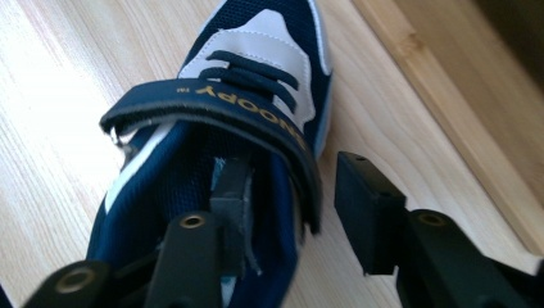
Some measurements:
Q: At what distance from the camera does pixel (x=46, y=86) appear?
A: Around 6.8 in.
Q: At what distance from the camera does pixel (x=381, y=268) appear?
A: Around 3.0 in.
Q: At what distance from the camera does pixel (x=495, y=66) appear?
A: Around 8.0 in.
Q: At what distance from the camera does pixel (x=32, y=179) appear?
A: Around 6.5 in.
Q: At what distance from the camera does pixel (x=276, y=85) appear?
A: Around 5.0 in.
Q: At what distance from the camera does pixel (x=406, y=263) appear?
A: Around 2.8 in.
